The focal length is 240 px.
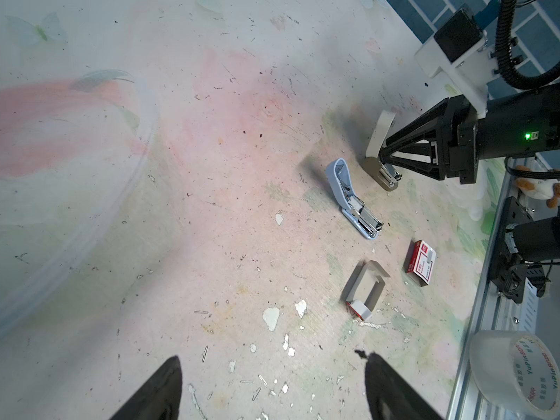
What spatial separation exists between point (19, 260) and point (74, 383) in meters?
0.096

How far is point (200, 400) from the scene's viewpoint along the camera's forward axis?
0.187 meters

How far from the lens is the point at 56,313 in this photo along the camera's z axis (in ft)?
0.556

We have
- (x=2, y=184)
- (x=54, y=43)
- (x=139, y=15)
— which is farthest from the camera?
(x=139, y=15)

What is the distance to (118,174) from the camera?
0.716 ft

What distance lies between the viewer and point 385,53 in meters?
0.470

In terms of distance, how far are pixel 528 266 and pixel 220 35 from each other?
61.1 cm

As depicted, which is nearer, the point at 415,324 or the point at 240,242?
the point at 240,242

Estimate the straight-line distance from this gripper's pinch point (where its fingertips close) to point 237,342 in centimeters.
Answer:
14.1

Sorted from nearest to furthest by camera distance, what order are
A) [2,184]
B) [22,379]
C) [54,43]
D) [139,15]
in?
[22,379] → [2,184] → [54,43] → [139,15]

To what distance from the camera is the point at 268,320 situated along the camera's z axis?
23.1 cm

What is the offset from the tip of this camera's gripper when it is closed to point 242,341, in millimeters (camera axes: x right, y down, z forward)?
(-31, 58, 125)

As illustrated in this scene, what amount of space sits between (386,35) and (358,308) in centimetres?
49.2

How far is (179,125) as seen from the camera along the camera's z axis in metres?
0.258

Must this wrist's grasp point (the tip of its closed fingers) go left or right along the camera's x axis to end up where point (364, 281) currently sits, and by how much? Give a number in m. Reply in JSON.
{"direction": "right", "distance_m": 0.105}

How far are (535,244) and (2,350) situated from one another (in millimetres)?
656

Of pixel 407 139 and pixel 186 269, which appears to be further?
pixel 407 139

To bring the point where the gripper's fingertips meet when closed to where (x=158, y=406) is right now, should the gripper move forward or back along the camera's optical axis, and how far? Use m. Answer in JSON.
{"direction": "back", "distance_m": 0.023}

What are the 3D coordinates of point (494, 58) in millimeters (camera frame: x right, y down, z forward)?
(195, -128, 234)

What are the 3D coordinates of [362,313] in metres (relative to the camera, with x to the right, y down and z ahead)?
(0.092, 0.110, 0.260)

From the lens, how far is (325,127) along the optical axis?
346mm

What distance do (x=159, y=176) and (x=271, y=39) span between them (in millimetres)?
257

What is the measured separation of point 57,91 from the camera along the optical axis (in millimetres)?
221

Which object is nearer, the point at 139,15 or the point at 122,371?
the point at 122,371

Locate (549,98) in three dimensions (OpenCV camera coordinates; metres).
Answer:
(0.239, -0.092, 0.226)

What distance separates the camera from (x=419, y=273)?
0.314 m

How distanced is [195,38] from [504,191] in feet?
2.013
